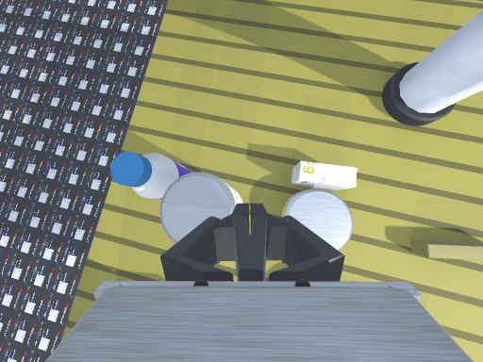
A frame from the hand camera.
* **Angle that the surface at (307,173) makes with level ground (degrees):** 0
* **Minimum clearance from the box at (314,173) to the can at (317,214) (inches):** 0.2
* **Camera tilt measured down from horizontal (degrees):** 82
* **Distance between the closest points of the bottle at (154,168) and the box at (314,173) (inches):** 5.5
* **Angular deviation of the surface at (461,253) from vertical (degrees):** 90
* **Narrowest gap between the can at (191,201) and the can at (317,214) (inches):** 2.2
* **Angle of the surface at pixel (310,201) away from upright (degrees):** 90
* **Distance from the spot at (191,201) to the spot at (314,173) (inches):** 6.0
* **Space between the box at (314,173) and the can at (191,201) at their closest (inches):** 3.0
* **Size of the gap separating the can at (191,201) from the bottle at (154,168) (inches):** 0.5
